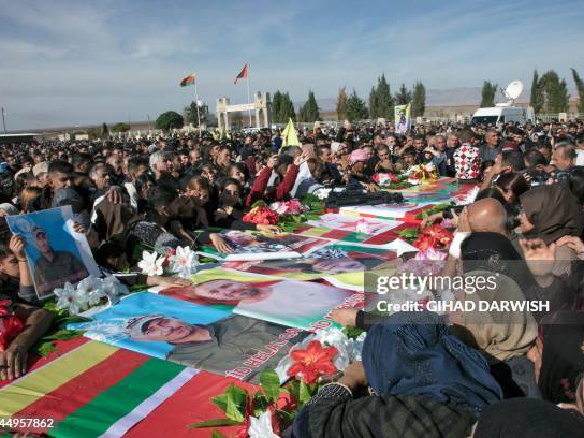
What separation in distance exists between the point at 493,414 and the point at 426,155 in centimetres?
1002

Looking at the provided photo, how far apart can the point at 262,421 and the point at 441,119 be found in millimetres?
45695

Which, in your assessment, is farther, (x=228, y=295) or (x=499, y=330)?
(x=228, y=295)

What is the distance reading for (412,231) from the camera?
531cm

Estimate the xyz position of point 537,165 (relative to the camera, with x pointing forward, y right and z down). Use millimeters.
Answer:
(6555, 3675, -797)

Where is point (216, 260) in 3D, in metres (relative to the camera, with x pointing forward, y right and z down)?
(4.45, -0.75, 0.41)

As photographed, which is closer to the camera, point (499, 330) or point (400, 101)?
point (499, 330)

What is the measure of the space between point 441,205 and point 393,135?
8348 millimetres

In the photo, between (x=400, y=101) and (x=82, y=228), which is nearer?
(x=82, y=228)

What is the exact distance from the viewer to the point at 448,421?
4.76 ft

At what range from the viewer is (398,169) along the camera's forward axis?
10228 mm

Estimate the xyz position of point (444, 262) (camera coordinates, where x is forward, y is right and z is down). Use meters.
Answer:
(3.48, 1.21, 0.34)

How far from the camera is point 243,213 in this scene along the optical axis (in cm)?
607

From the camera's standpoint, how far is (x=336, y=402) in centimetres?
180

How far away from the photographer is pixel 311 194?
7.27m

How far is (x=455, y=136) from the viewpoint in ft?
35.5

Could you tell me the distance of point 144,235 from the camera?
4.44 meters

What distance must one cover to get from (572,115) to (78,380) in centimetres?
4378

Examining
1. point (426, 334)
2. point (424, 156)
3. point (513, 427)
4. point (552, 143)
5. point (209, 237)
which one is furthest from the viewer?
point (552, 143)

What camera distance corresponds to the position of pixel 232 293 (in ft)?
11.7

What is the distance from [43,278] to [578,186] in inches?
218

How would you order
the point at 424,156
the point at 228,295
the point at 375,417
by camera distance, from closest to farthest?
the point at 375,417 → the point at 228,295 → the point at 424,156

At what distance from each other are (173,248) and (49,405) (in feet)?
6.89
